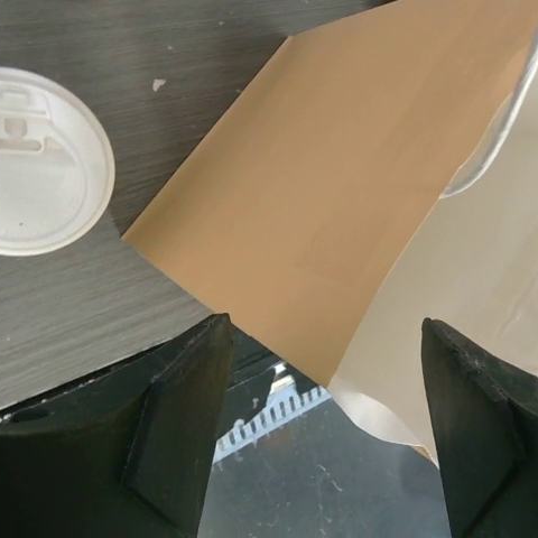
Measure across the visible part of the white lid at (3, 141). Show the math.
Real span ≈ 8.8 cm
Endpoints: (3, 67), (3, 253)
Span in pixels = 253 - 67 = 186 px
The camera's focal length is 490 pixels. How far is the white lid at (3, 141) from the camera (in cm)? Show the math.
Distance = focal length · real span / span in pixels = 490 · 8.8 / 186 = 23.2 cm
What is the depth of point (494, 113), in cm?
16.6
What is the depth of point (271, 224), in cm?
22.6
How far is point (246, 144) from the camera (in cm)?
30.4
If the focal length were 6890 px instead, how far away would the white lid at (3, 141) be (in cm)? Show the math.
Distance = focal length · real span / span in pixels = 6890 · 8.8 / 186 = 326.0 cm
